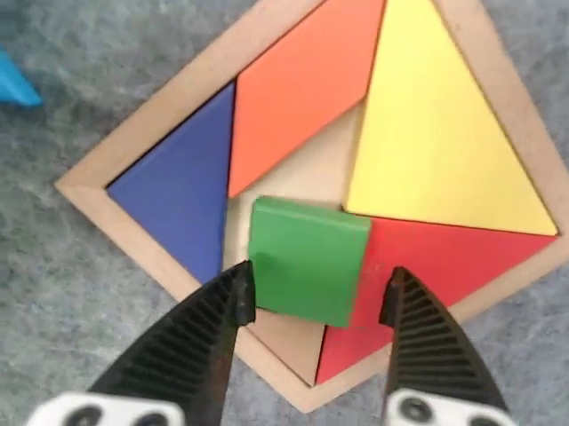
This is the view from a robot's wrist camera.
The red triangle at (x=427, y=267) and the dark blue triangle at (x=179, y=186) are 3 inches apart.
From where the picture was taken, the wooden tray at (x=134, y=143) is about 4 inches away.
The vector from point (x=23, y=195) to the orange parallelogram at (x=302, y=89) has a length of 4 inches.
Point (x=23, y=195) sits 5 inches from the camera.
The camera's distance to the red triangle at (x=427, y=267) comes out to 5 inches.
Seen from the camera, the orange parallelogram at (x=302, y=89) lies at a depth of 4 inches.
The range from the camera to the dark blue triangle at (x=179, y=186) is 5 inches.
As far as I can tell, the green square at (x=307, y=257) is 5 inches from the camera.
